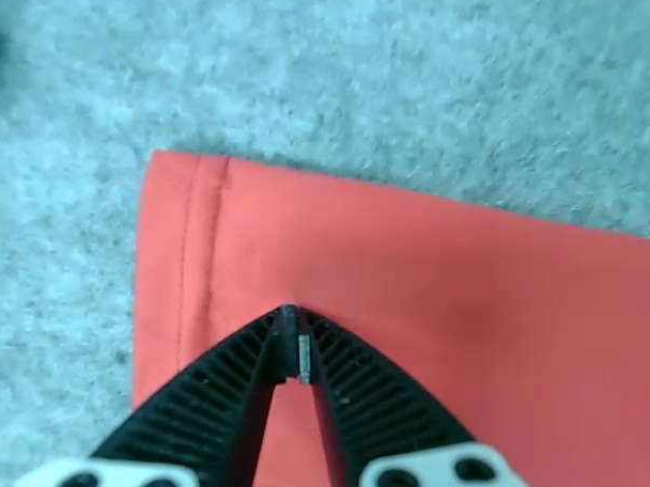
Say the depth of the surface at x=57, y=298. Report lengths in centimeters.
Roughly 13.4 centimeters.
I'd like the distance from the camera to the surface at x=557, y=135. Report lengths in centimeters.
Roughly 13.1 centimeters.
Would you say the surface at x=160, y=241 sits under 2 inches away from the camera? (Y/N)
N.
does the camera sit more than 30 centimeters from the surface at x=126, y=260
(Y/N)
N.
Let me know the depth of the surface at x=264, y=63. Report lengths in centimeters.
Roughly 11.9 centimeters.
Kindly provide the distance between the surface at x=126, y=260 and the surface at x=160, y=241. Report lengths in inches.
Roughly 0.5 inches.
